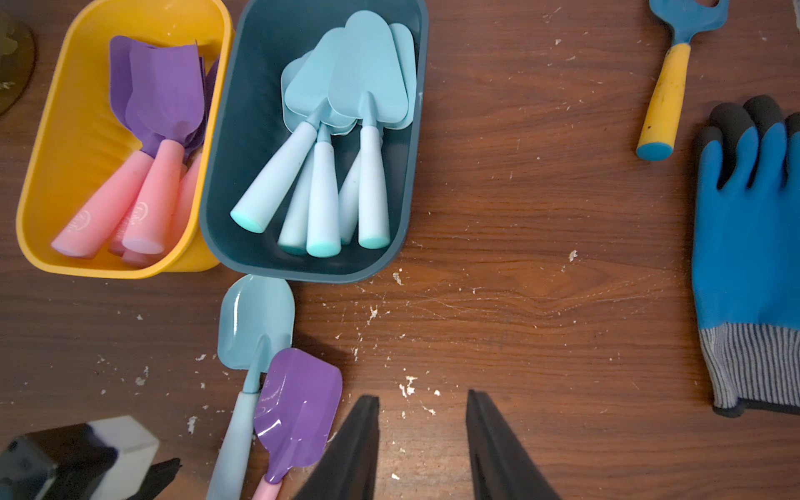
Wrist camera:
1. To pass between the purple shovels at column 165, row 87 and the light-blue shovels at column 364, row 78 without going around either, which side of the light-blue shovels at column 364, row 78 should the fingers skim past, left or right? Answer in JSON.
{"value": "left"}
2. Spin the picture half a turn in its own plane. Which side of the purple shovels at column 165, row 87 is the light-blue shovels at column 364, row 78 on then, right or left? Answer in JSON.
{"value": "left"}
